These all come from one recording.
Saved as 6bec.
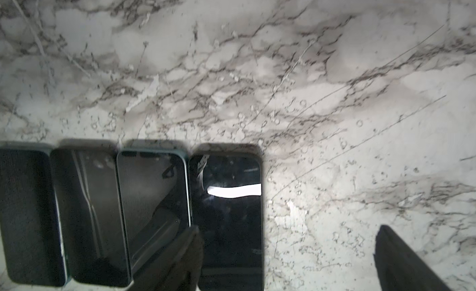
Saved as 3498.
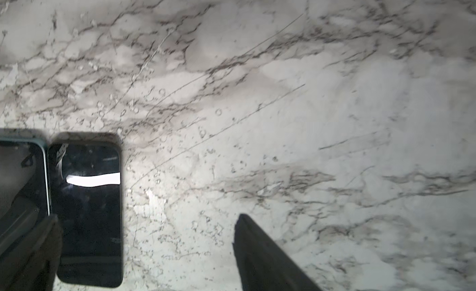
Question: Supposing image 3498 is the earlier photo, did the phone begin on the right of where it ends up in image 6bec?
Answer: No

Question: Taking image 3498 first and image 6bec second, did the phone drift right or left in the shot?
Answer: Right

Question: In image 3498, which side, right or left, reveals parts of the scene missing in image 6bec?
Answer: Right

